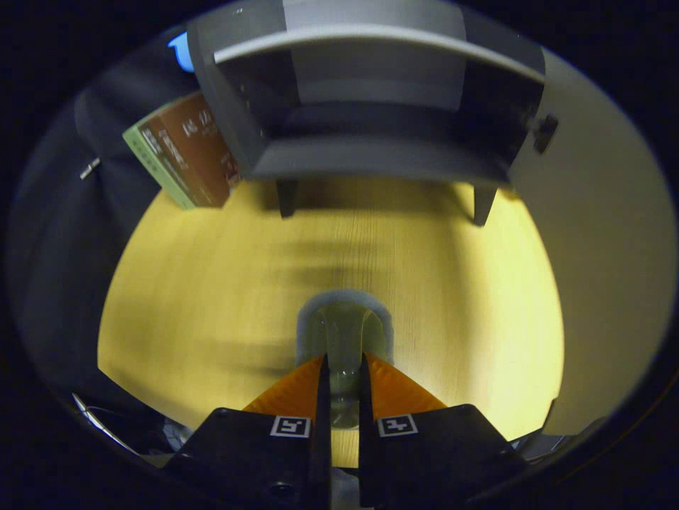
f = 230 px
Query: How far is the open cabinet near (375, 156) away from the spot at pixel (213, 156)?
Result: Approx. 24.2 centimetres
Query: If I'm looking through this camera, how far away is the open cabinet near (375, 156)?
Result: Approx. 21.4 centimetres
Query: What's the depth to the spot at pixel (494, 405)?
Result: Approx. 16.8 centimetres
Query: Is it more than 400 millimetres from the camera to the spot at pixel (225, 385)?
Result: No
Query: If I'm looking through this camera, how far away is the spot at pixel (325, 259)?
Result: Approx. 26.3 centimetres
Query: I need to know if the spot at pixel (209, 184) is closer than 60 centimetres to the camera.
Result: Yes
